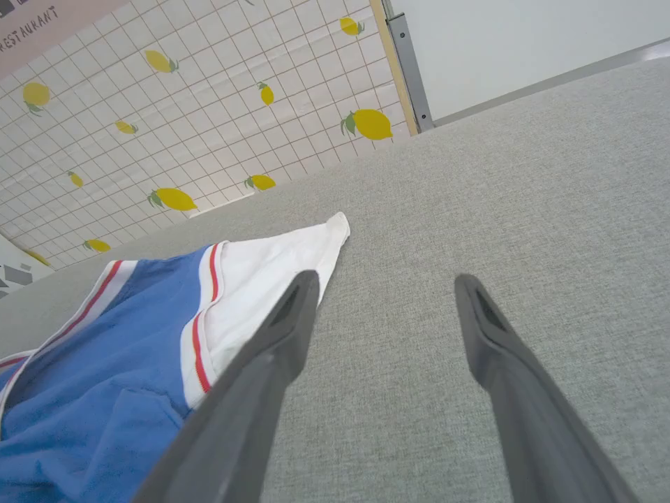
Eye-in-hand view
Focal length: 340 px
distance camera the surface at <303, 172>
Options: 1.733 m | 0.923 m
0.923 m
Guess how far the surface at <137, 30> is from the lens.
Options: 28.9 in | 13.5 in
28.9 in
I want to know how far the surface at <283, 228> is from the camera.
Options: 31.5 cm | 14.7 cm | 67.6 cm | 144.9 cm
31.5 cm
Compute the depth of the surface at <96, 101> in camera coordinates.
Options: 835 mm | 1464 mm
835 mm
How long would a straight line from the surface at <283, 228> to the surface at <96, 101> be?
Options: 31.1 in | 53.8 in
31.1 in
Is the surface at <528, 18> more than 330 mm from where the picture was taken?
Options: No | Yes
Yes
